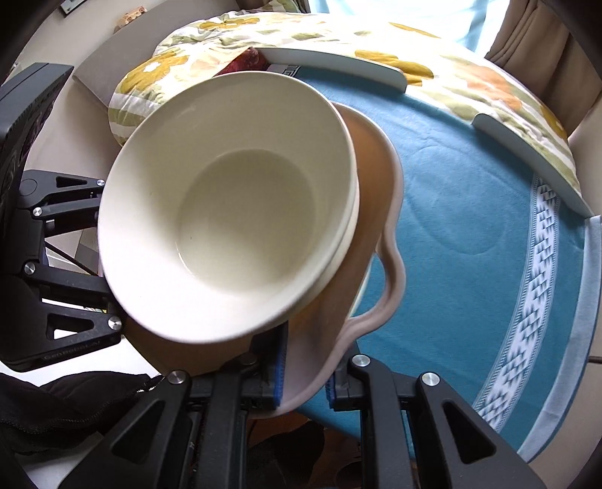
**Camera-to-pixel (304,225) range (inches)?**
4.4 in.

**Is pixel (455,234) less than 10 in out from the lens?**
Yes.

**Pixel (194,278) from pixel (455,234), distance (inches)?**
8.7 in.

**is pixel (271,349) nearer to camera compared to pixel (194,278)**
Yes.

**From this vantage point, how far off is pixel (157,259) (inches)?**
4.1 in.

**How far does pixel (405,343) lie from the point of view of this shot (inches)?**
6.7 in.

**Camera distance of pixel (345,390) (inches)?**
2.7 in.

